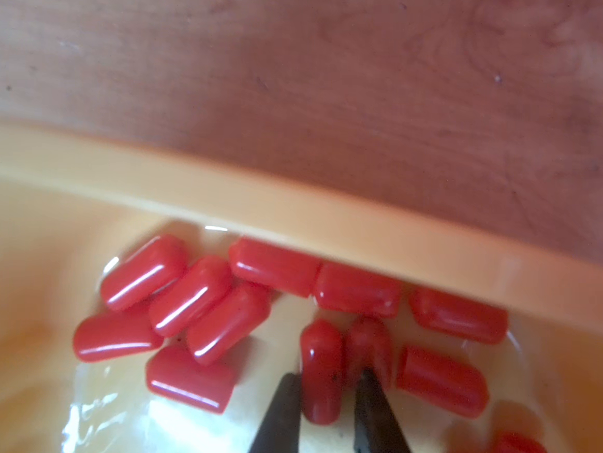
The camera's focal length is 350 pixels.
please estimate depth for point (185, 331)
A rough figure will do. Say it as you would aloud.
ten centimetres
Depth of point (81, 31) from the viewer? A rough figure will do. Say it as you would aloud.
ten centimetres
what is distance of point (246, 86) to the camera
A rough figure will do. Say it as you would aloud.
ten centimetres
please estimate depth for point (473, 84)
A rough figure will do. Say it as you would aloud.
nine centimetres
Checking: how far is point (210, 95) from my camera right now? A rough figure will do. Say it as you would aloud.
ten centimetres
